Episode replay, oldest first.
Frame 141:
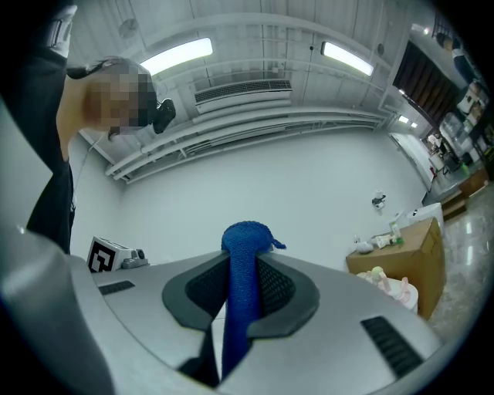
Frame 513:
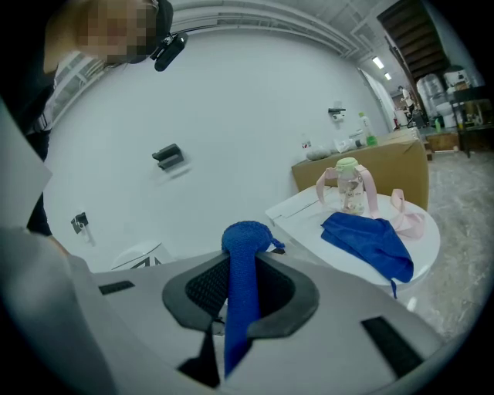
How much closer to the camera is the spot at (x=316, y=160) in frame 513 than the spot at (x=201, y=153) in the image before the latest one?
1.03 meters.

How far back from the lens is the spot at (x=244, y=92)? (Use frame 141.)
Roughly 1.16 meters.

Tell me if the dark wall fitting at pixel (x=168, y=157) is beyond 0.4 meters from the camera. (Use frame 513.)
Yes.

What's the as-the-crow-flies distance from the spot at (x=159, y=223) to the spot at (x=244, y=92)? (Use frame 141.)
Roughly 2.02 meters.

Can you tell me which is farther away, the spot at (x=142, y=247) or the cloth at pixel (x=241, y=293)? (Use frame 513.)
The spot at (x=142, y=247).

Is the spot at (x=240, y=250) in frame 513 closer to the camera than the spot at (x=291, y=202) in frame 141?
Yes.

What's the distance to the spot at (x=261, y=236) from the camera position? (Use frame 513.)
Roughly 0.11 meters.

